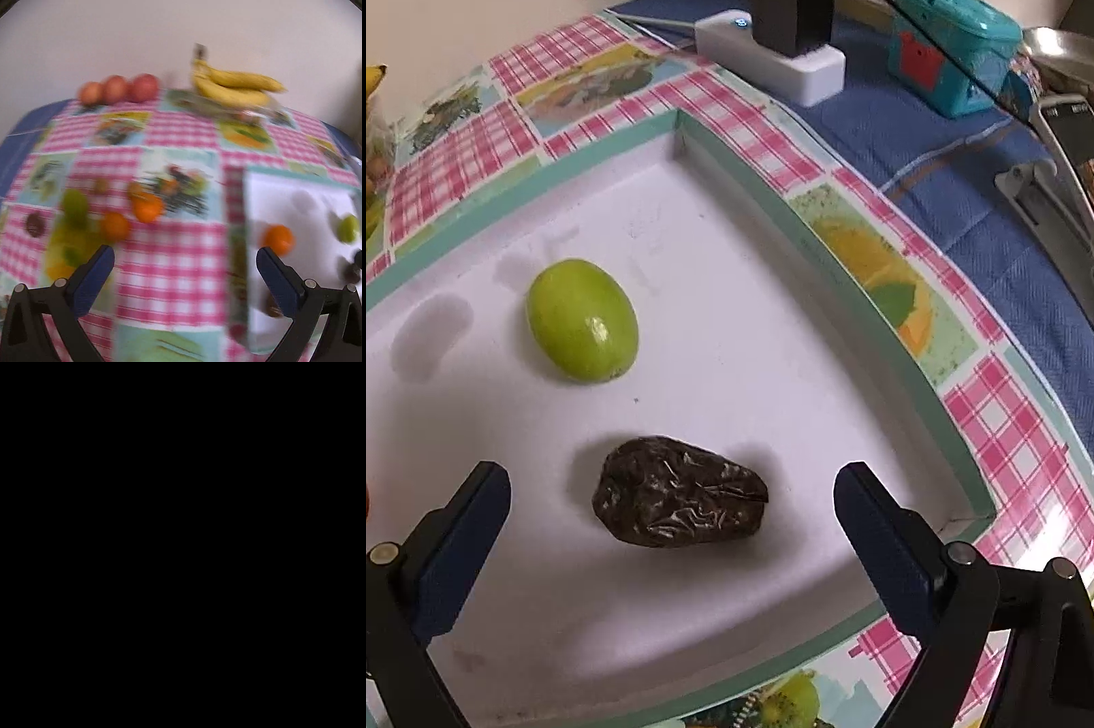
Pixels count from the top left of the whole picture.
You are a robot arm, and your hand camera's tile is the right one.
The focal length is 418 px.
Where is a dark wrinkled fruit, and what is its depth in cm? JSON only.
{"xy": [682, 500], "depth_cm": 12.5}
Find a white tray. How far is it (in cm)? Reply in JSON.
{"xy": [739, 264], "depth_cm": 18.1}
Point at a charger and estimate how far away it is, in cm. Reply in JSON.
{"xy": [781, 46], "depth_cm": 20.8}
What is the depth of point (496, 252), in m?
0.211
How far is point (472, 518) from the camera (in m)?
0.084
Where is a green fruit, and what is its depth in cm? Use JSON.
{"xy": [581, 320], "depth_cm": 14.4}
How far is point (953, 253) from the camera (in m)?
0.166
